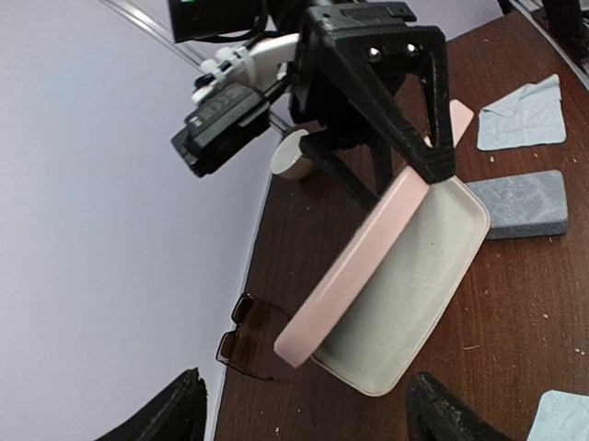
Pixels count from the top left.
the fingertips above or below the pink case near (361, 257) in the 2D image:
below
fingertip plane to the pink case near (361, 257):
5 centimeters
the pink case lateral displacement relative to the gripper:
right 2 centimeters
